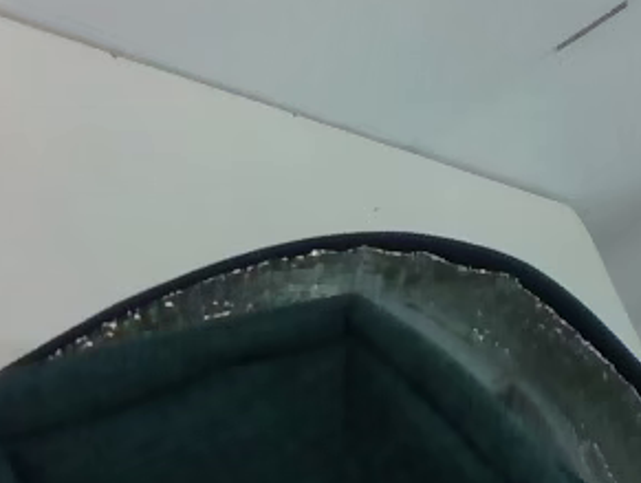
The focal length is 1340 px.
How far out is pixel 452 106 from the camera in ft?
2.404

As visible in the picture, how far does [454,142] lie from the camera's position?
0.780 meters

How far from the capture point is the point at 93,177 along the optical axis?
517 millimetres

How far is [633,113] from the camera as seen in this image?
0.835 m

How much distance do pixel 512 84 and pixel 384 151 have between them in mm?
78

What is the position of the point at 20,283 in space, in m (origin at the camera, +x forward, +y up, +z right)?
(0.455, -0.014, -0.100)

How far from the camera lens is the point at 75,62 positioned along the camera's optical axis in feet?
1.787

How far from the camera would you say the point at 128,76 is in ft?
1.872

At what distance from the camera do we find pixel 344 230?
66.4 cm

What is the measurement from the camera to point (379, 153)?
0.736m

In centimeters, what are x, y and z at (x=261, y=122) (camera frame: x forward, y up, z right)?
(64.3, 5.6, -2.8)

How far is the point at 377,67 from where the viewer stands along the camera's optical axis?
25.90 inches

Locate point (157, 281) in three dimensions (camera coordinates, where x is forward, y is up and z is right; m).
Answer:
(0.517, -0.015, -0.062)

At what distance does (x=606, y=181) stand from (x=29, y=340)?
57.9 cm

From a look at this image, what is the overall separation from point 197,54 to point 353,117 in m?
0.134
